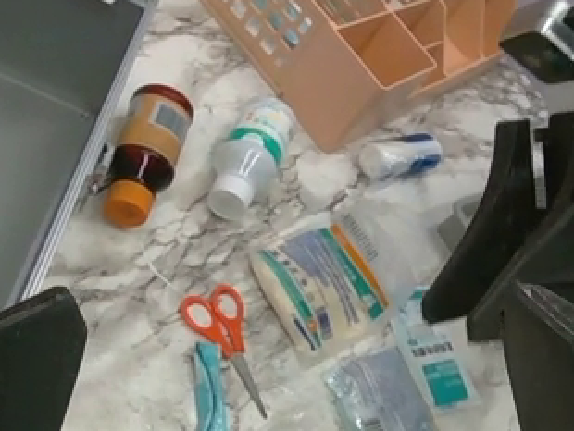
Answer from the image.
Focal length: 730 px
What's the as-the-crow-flies distance from pixel (x=389, y=420) to pixel (x=532, y=239)? Measure in cm. Tell me briefly.

Roughly 20.8 centimetres.

Compute the depth of pixel (x=458, y=189) in camera coordinates. Measure in cm. Tell me briefly.

Approximately 67.8 centimetres.

Pixel (x=389, y=420) is it farther from camera than pixel (x=532, y=239)? Reply YES or NO.

YES

What's the distance from my viewpoint to pixel (x=382, y=428)? Measure in cm. Tell me briefly.

Maybe 47.9 centimetres.

